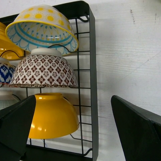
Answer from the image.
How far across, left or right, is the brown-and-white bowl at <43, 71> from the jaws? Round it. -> 4 cm left
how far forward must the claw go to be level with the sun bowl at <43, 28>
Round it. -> 16 cm
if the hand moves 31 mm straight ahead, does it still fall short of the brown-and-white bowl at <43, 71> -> Yes
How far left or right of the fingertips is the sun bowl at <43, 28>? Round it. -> 6 cm left
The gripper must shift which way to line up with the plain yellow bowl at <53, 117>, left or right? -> Left
